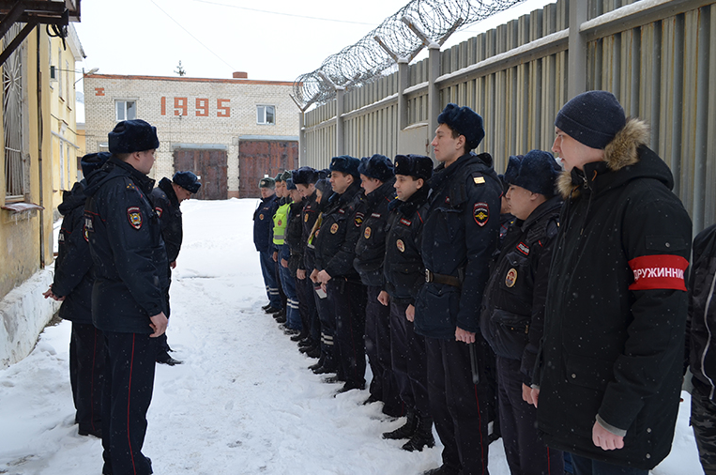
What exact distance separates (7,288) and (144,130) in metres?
3.61

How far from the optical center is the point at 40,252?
24.5 feet

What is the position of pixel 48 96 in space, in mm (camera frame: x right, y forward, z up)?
(-4629, 8295, 2112)

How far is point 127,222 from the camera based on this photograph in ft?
9.77

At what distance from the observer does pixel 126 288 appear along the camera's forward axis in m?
3.05

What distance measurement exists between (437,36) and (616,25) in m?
2.42

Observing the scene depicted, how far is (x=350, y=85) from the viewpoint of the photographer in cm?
900

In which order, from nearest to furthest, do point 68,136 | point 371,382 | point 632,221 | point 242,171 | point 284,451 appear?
point 632,221
point 284,451
point 371,382
point 68,136
point 242,171

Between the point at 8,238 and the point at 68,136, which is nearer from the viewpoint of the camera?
the point at 8,238

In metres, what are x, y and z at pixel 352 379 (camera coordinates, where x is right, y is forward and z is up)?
(-0.05, 4.99, -1.27)

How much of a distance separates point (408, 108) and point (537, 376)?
5.23 meters

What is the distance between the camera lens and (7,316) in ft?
16.4

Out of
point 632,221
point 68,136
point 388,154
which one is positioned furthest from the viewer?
point 68,136

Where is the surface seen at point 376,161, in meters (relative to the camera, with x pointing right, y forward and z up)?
(0.15, 4.54, 0.62)

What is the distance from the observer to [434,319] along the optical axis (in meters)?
3.15

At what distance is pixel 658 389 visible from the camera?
1.72 m

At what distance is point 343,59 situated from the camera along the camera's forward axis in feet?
28.2

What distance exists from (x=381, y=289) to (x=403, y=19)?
3.49 m

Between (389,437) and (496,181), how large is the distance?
1.96 meters

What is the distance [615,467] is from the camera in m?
1.86

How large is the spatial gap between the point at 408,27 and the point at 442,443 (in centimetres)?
458

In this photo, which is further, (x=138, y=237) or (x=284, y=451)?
(x=284, y=451)

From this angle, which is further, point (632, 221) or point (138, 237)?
point (138, 237)
